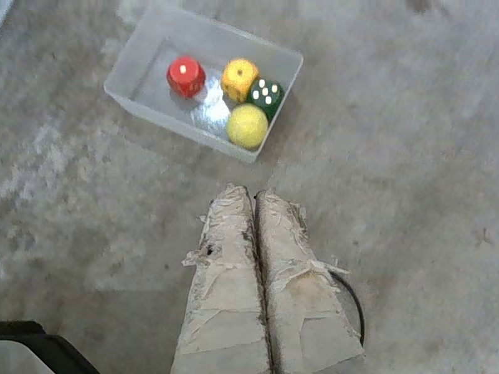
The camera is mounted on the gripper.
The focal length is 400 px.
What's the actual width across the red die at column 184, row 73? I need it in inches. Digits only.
2.4
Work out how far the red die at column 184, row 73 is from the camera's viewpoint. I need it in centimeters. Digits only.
64.9
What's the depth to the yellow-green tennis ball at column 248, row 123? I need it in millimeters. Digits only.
620
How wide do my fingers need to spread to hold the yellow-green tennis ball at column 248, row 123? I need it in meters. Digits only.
0.063
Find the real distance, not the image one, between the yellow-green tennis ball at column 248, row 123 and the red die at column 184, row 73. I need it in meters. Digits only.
0.138
